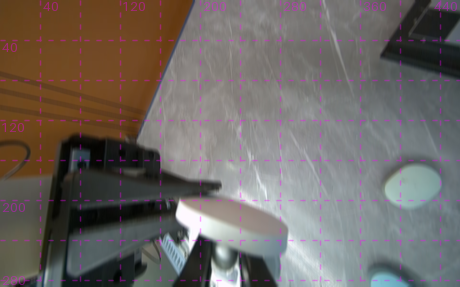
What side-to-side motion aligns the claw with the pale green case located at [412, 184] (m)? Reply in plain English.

Roughly 0.248 metres right for the pale green case located at [412, 184].

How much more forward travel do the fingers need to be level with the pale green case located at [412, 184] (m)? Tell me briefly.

The pale green case located at [412, 184]: 0.098 metres.

